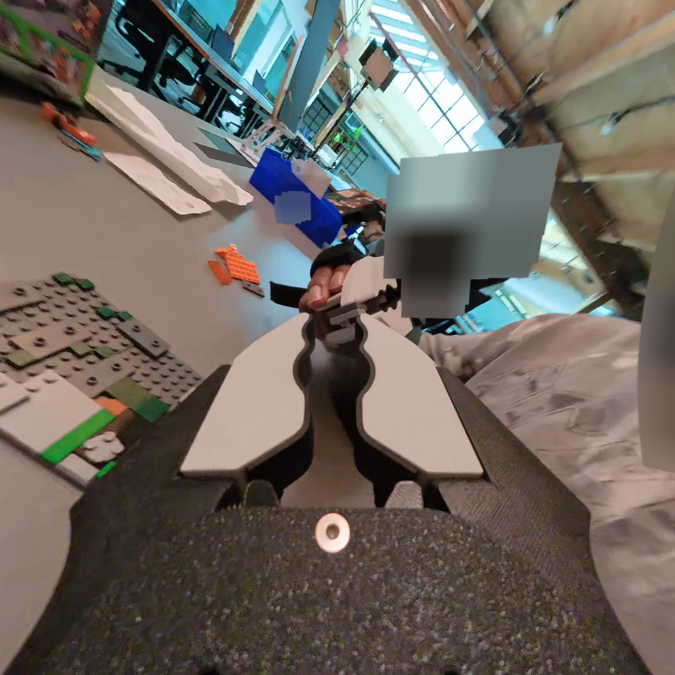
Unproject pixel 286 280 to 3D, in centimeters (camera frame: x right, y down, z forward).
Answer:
(-8.6, -9.6, 47.8)

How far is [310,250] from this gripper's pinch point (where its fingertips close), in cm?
64.2

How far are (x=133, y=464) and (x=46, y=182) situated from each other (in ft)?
1.03

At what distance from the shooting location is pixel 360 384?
37.0 cm

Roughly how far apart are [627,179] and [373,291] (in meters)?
5.34

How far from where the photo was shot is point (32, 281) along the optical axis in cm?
17.6

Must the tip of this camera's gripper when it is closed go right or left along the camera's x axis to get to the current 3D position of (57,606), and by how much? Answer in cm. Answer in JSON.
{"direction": "left", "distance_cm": 4.2}

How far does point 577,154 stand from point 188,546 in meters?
5.84

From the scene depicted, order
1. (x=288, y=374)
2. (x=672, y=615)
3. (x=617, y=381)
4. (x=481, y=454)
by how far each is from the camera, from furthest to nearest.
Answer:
1. (x=617, y=381)
2. (x=672, y=615)
3. (x=288, y=374)
4. (x=481, y=454)

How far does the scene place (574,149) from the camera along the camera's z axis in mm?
3973

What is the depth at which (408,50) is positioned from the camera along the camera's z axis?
4714 mm

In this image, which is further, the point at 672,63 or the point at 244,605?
the point at 672,63

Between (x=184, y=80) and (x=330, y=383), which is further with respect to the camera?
(x=184, y=80)

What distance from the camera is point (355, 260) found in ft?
0.69

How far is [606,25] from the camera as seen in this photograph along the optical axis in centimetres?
262.0

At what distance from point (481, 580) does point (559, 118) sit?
5.63 m

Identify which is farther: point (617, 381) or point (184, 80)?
point (184, 80)

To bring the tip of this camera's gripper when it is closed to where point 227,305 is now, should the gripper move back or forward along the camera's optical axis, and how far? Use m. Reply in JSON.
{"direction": "forward", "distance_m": 0.166}

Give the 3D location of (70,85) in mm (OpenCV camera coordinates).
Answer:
(-319, -301, 338)

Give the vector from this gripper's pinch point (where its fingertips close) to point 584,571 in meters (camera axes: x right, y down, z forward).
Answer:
(0.043, 0.049, -0.095)

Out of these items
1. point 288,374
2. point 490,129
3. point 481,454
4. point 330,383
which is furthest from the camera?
point 490,129

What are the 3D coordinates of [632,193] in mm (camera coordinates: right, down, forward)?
(3806, -1859, 3648)

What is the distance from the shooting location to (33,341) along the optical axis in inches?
6.01

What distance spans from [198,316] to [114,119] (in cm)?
34.8

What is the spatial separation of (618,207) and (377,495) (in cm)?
578.0

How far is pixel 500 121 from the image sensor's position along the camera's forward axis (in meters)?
3.73

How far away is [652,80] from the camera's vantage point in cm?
264.8
